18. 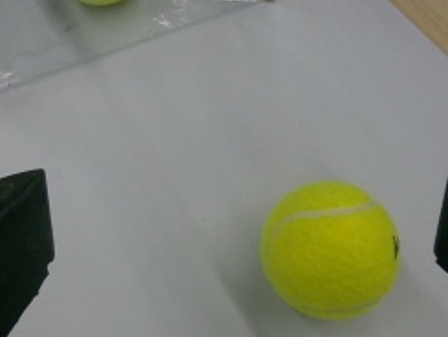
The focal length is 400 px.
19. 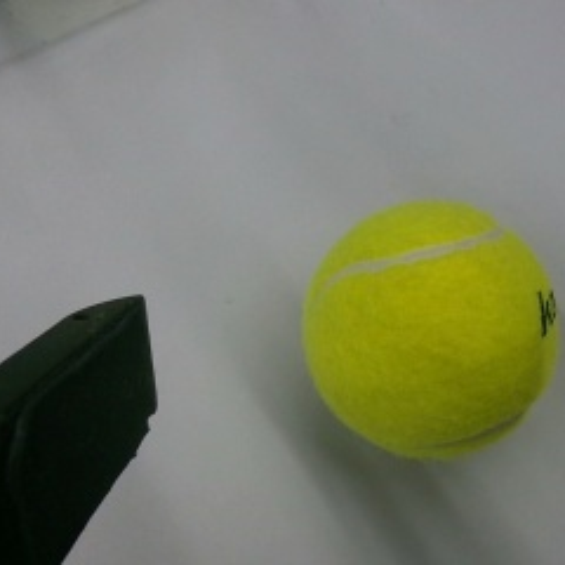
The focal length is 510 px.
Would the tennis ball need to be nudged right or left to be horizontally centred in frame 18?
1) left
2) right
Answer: 1
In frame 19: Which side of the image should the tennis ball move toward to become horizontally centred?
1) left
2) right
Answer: 1
